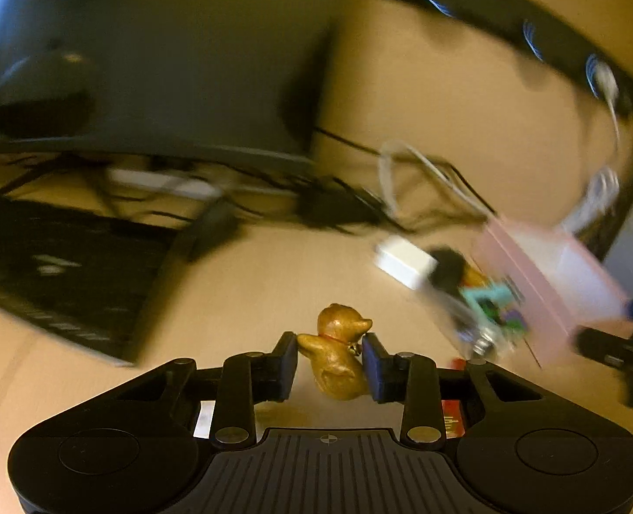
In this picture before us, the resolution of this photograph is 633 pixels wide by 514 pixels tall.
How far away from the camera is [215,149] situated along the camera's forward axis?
11.45 inches

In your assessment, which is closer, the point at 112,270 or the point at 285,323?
the point at 112,270

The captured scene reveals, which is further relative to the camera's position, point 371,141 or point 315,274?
point 371,141

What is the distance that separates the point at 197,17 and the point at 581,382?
0.533 metres

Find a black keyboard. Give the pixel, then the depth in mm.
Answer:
[65,278], 204 mm

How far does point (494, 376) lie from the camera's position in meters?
0.080

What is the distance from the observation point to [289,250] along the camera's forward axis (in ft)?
1.150

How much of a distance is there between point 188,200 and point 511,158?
0.463 m

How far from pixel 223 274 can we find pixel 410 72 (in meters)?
0.334

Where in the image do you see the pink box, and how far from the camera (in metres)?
(540, 287), 0.289 metres

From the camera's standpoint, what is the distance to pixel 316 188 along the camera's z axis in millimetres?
416

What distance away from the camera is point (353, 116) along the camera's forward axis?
403mm

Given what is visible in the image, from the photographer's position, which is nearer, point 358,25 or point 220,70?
point 220,70

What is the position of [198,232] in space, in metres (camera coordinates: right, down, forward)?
(-0.115, -0.024, 0.305)

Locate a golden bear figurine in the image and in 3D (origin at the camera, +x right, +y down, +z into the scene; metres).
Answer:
[341, 322], at (0.011, 0.028, 0.140)

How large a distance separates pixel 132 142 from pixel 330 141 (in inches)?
9.89

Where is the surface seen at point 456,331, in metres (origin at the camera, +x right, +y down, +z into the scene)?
(0.132, 0.071, 0.284)

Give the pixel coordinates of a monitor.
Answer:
(151,61)

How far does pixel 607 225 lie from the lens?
429 mm

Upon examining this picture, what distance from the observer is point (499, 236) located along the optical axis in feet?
1.199

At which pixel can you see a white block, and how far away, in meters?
(407, 260), 0.339 meters

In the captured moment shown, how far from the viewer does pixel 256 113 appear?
274 millimetres
